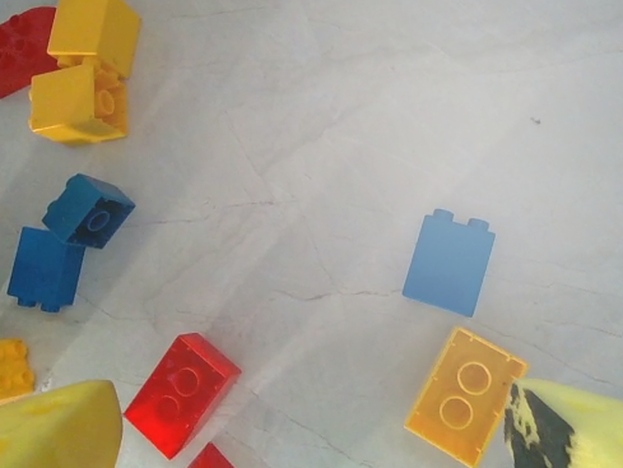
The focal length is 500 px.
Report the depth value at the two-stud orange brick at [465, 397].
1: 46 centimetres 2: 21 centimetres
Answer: 2
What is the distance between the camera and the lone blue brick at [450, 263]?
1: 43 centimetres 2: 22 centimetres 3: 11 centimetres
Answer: 2
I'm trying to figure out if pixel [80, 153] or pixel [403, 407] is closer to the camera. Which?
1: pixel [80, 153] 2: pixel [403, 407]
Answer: 2
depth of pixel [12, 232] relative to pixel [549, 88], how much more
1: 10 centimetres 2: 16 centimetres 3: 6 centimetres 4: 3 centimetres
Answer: 3
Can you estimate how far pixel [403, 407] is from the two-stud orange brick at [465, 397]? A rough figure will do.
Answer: 3 centimetres.
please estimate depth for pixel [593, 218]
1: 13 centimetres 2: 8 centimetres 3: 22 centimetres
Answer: 3
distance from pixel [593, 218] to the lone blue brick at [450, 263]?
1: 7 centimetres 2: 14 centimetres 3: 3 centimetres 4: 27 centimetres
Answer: 1
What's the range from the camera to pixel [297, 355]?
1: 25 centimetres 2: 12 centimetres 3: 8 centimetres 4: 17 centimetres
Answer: 1
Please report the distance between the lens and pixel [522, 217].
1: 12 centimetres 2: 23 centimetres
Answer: 2
